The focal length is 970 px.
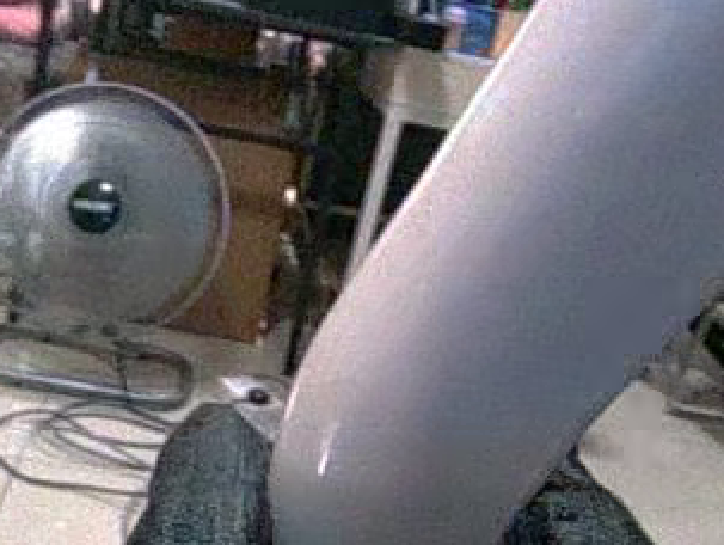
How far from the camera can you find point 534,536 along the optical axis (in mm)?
75

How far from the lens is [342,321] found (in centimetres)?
7.6

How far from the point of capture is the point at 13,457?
4.230ft

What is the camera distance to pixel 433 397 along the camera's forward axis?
70 millimetres

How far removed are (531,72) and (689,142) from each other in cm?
1.2

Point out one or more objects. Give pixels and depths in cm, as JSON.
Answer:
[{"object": "dustpan handle", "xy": [567, 225], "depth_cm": 6.9}]

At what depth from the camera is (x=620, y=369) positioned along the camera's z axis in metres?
0.07

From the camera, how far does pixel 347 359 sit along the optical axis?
74 millimetres

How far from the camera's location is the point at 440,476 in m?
0.07

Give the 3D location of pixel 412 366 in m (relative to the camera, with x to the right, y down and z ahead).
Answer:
(0.004, 0.007, 0.070)

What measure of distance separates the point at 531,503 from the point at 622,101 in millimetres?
31

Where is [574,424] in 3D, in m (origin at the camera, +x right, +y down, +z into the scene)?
(0.015, 0.011, 0.070)

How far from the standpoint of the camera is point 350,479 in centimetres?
7.1
